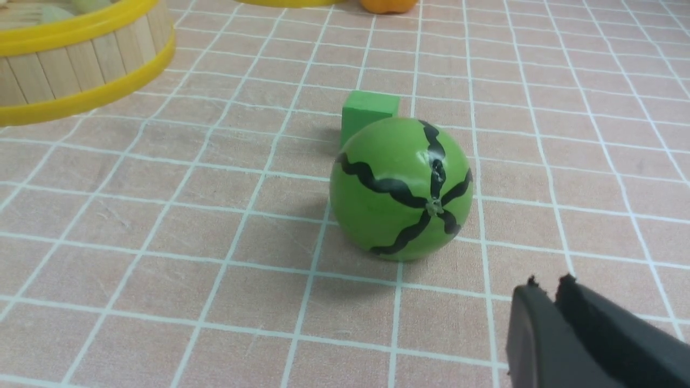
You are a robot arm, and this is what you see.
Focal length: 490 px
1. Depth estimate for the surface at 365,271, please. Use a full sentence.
The surface at 365,271 lies at roughly 10.8 inches from the camera.
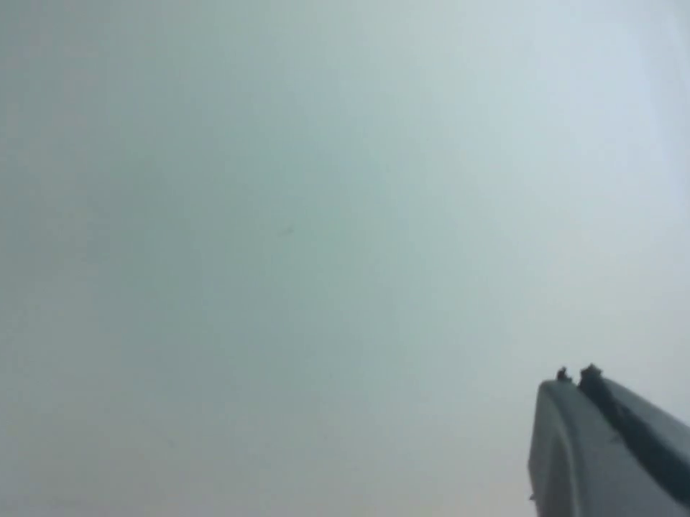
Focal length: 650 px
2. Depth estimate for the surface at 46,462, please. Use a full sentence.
The surface at 46,462 lies at roughly 15.4 inches from the camera.
